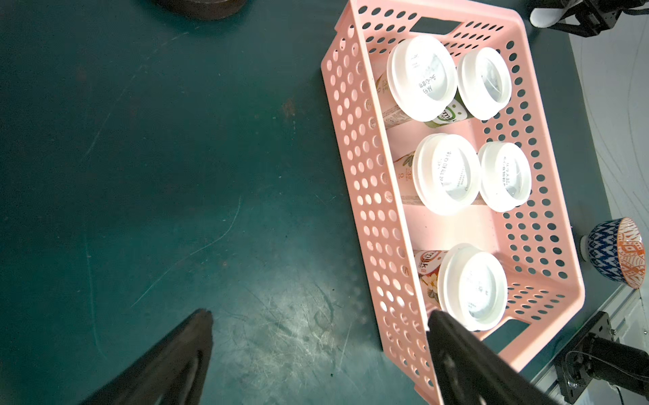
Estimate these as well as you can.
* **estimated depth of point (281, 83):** 9.0 in
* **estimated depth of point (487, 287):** 8.5 in
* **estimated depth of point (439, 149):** 8.0 in
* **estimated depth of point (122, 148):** 6.9 in
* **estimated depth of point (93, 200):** 6.5 in
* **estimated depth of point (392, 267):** 7.9 in
